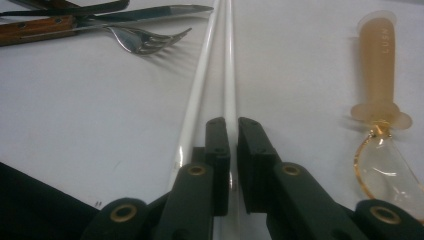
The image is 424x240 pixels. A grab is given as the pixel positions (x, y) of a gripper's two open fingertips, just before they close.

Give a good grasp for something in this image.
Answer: [[343, 82], [408, 94]]

